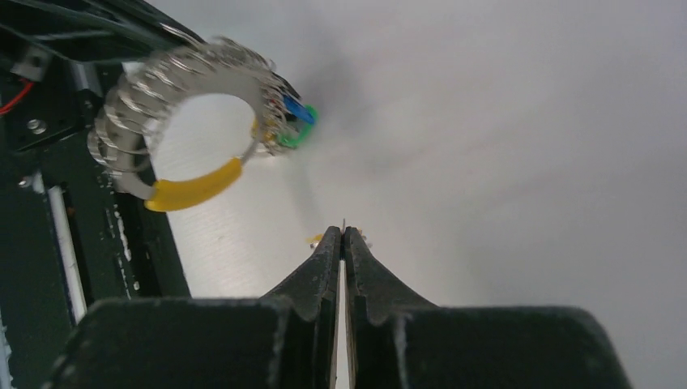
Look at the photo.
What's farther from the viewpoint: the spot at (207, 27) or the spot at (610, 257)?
The spot at (207, 27).
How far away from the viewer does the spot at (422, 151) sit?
Approx. 304 mm.
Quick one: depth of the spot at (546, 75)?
Approx. 310 mm.
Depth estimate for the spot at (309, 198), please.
Approx. 302 mm.
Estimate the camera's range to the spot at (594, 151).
Approx. 292 mm.
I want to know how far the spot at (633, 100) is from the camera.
Approx. 298 mm.
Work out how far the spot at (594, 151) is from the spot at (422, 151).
Approx. 144 mm.
